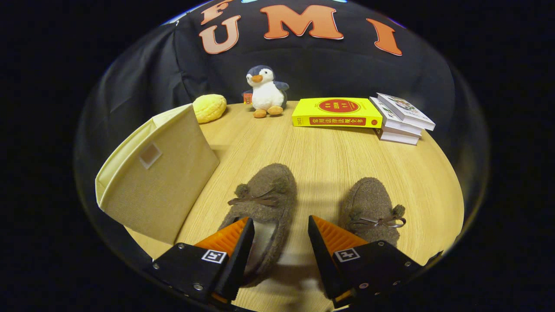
Question: What's nearer the camera in this picture, the storage box at 161,181 or the yellow book at 336,112?
(A) the yellow book (B) the storage box
Answer: (B) the storage box

Question: The wooden table at 329,151 is how far from the camera?
(A) 0.168 m (B) 0.323 m
Answer: (B) 0.323 m

Question: distance from camera to the plush penguin at 266,92?
(A) 0.436 m (B) 0.231 m
Answer: (A) 0.436 m

